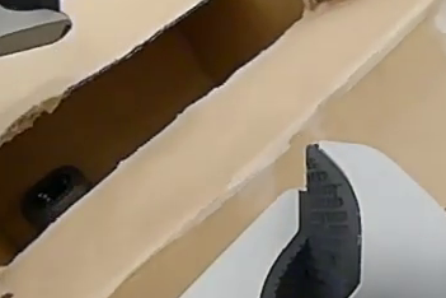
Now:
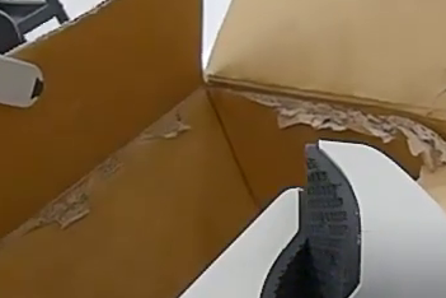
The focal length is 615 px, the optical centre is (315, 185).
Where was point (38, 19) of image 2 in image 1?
out of view
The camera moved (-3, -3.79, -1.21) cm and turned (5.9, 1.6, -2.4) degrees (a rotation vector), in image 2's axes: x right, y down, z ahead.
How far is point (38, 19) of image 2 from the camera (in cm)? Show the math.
In image 1: out of view, so can't triangulate
Depth ≈ 123.5 cm
